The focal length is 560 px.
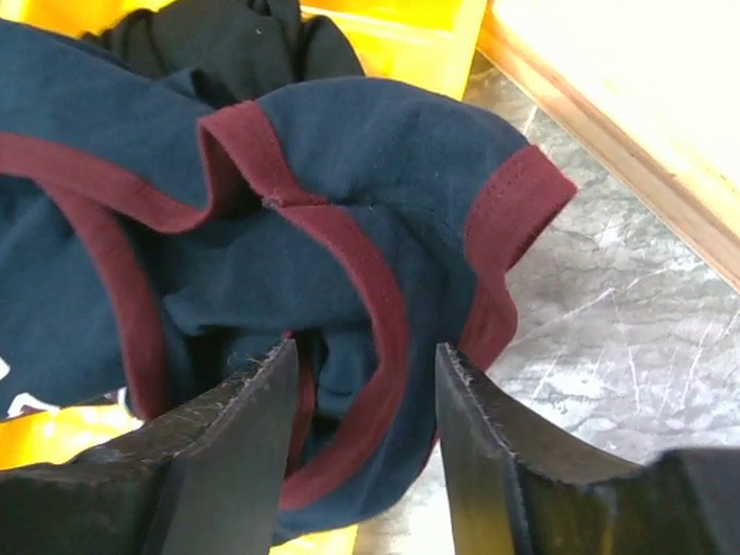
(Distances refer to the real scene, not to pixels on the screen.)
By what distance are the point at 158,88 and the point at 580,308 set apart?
9.53 inches

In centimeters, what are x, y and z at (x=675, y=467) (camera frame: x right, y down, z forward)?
(1.9, 1.2, 3.4)

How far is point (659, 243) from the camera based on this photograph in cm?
30.9

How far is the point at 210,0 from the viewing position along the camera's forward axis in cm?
29.5

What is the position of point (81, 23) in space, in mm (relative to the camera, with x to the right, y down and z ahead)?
(-170, -150, 333)

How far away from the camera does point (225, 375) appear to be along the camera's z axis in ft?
0.724

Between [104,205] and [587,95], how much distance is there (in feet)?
0.737

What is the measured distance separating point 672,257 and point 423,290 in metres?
0.209

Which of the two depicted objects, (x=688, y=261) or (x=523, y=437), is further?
(x=688, y=261)

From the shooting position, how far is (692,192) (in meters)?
0.260

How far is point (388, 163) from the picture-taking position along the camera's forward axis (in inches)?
6.18

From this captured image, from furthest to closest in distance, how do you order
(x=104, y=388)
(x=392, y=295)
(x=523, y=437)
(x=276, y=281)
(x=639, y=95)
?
(x=639, y=95)
(x=104, y=388)
(x=276, y=281)
(x=392, y=295)
(x=523, y=437)

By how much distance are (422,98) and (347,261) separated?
0.169ft

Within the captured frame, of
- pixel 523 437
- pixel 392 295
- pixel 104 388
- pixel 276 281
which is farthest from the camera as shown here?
pixel 104 388

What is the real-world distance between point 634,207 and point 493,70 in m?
0.113

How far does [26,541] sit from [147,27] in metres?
0.328

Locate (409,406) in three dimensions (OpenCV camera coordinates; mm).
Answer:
(12, 38, 163)

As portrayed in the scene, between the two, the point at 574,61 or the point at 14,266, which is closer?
the point at 14,266

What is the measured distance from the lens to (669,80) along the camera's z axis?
0.308m

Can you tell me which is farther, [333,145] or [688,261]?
[688,261]

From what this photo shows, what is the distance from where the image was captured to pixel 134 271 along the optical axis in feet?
0.719

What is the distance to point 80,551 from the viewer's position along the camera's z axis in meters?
0.053

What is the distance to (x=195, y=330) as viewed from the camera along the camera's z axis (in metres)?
0.203
